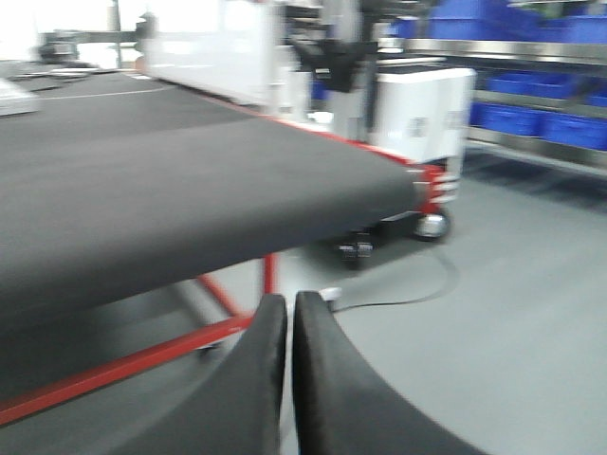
Camera-to-spot at pixel 190,378 range? No need to be exact. Reply in plain English.
From where the picture was taken, the spot at pixel 190,378 is about 1.4 m away.
Which is farther out, the spot at pixel 561,332 or the spot at pixel 589,146? Reply in plain English.
Depth comparison of the spot at pixel 561,332 and the spot at pixel 589,146: the farther is the spot at pixel 589,146.
camera distance: the spot at pixel 522,431 less than the spot at pixel 378,245?
Yes
Measure the straight-line distance from the spot at pixel 190,378 to the spot at pixel 561,332. No need to be exact. Reply in plain English.
The estimated distance from the spot at pixel 561,332 to the spot at pixel 190,378 is 1.3 m.
Where along the depth axis is the spot at pixel 425,245, counting from the camera? No need to be exact. Reply in plain English.
Along the camera's viewing axis, the spot at pixel 425,245 is 2.3 m out.
What's the 3D distance the spot at pixel 425,245 to the spot at pixel 378,245? No need to be exact. Reply in plain English.
Taking depth into account, the spot at pixel 425,245 and the spot at pixel 378,245 are 0.2 m apart.
Give an estimate of the distance between the spot at pixel 541,311 and the spot at pixel 522,431. No need to be exact. Reply in plain English.
The estimated distance from the spot at pixel 522,431 to the spot at pixel 541,311 is 0.7 m.
